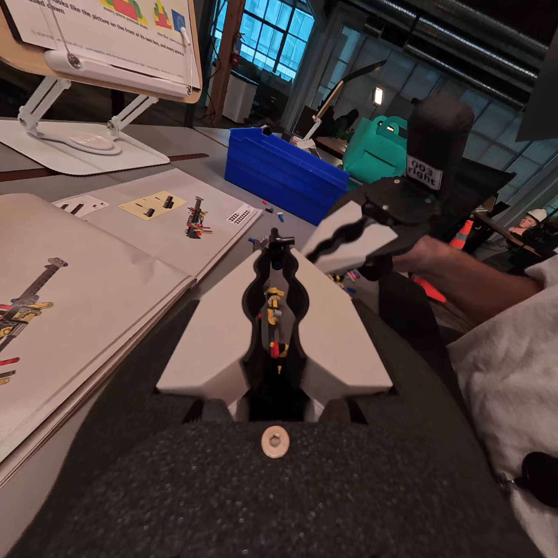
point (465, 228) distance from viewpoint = 1.96m
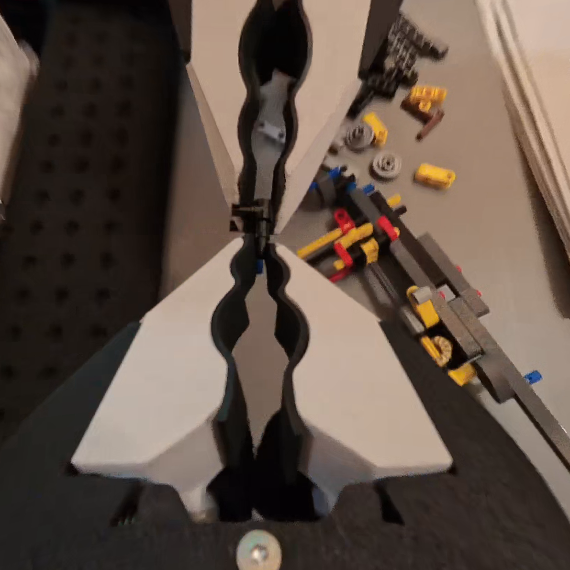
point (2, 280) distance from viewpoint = 0.22m
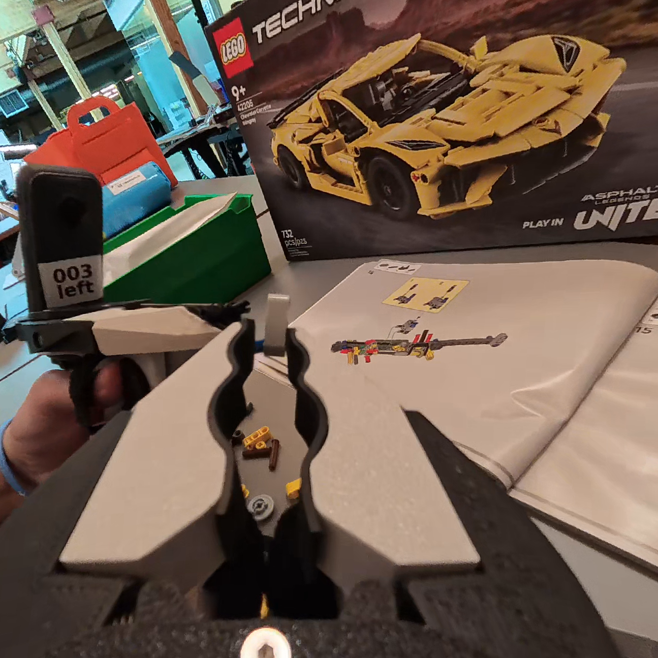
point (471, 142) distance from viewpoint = 0.39m
